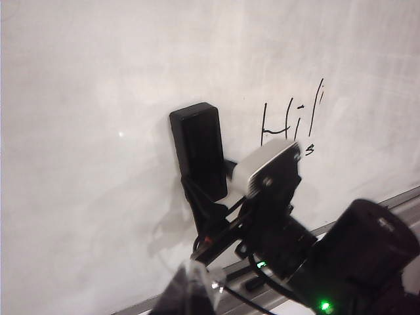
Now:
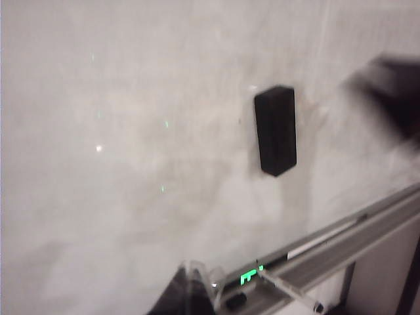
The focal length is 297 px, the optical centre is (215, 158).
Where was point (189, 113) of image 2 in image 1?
[215, 97]
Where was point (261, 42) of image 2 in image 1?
[289, 27]
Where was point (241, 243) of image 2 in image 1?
hidden
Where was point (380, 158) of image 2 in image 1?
[405, 149]
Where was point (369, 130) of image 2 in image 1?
[394, 120]
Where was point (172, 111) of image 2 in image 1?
[199, 96]
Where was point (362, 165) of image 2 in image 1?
[386, 156]
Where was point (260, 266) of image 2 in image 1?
hidden
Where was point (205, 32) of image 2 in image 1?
[233, 16]
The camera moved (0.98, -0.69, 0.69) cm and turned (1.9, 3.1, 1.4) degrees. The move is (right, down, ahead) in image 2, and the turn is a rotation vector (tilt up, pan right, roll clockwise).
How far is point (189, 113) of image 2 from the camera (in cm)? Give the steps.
Match in image 1: (215, 97)
Lens distortion: small
Without the rotation = (215, 97) rotated by (-1.9, -3.1, -1.4) degrees = (198, 107)
Disparity in x = 198 − 189 = 9 px, too small to triangulate
Depth by eye ≈ 34.9 cm
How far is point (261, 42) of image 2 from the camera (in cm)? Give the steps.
Match in image 1: (289, 27)
Lens distortion: small
Without the rotation = (289, 27) rotated by (-1.9, -3.1, -1.4) degrees = (268, 39)
Disparity in x = 268 − 261 = 7 px, too small to triangulate
Depth by eye ≈ 37.2 cm
